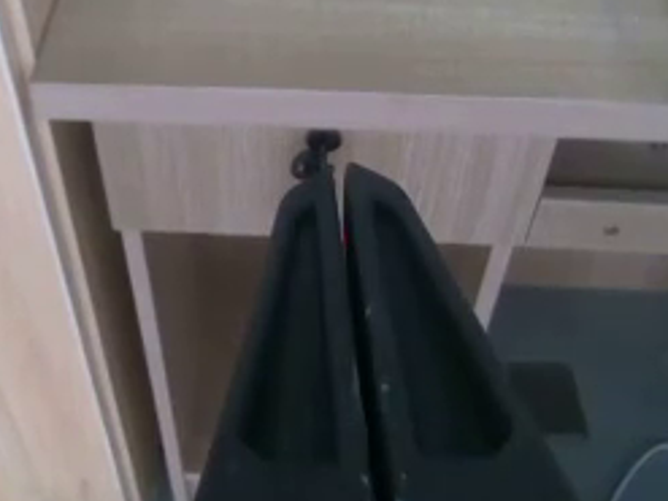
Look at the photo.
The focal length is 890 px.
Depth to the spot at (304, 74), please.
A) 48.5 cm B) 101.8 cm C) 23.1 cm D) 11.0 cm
A) 48.5 cm

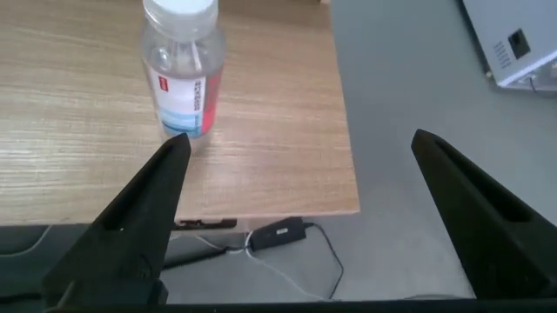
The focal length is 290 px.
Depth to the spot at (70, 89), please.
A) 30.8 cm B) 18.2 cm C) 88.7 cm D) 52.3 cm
A) 30.8 cm

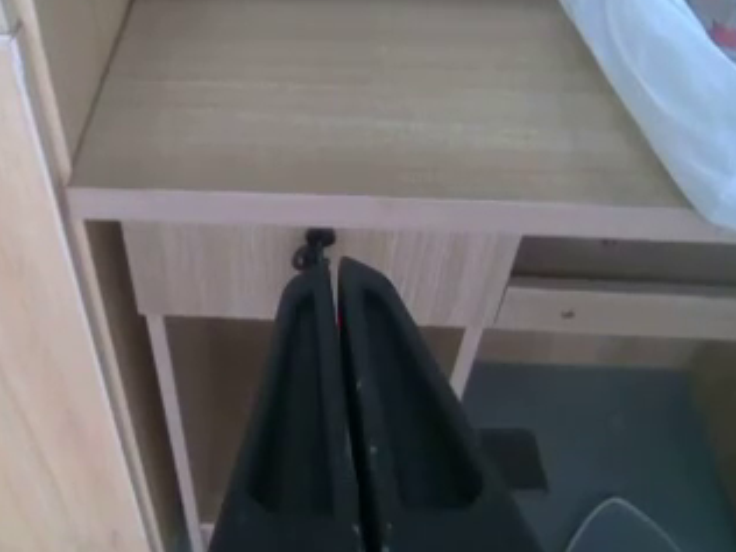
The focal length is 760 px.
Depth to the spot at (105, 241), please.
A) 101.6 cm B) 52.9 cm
B) 52.9 cm

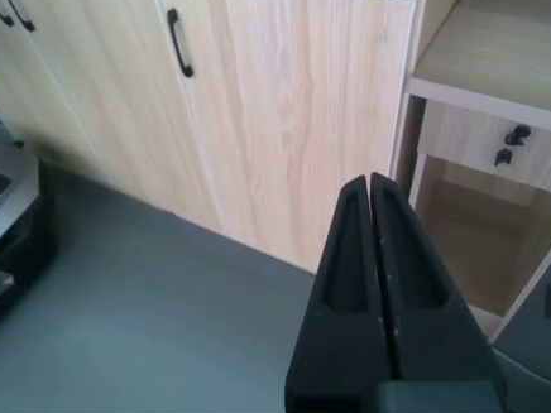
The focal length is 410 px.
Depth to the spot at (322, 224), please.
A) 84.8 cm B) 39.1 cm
A) 84.8 cm

